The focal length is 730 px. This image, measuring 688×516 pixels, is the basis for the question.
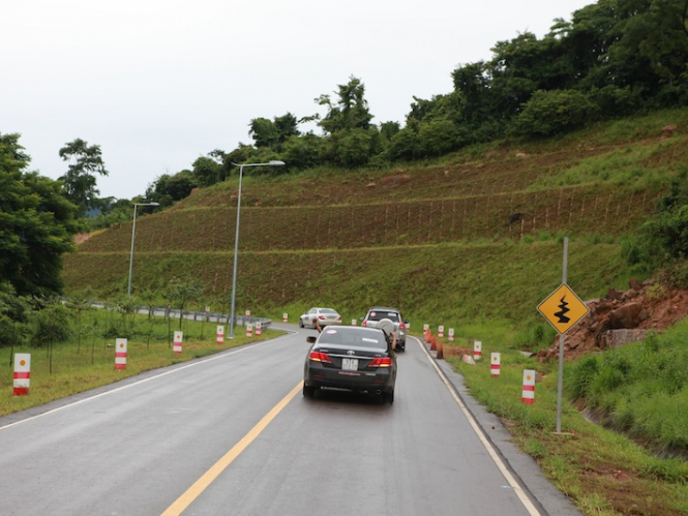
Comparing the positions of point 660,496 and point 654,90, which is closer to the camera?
point 660,496

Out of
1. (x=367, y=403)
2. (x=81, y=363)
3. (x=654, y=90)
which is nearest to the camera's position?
(x=367, y=403)

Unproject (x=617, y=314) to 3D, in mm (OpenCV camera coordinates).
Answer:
(8903, 1855, 23574)

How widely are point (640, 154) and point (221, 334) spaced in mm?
44380

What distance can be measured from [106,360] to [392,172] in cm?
5737

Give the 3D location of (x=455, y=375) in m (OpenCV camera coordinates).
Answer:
(3.19, 3.37, 20.71)

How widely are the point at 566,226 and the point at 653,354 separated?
40.3 meters

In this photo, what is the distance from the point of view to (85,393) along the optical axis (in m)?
14.0

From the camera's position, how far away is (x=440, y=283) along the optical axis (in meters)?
55.2

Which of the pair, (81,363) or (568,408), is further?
(81,363)

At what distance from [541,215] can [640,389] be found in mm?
45895

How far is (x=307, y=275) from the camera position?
213 ft

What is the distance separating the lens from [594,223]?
53.2 meters

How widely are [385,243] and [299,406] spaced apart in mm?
53675

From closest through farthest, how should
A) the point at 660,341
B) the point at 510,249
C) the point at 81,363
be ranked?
the point at 660,341 → the point at 81,363 → the point at 510,249

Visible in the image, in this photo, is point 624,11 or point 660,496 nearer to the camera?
point 660,496

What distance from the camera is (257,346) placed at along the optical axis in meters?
29.9

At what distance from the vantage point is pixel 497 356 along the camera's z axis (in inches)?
806

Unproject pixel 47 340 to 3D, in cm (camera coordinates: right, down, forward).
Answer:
(-1338, 373, 3284)

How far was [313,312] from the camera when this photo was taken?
153ft

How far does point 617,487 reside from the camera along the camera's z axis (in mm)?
8260

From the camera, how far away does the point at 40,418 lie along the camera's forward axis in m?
10.9

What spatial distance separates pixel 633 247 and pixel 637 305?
18.5 m
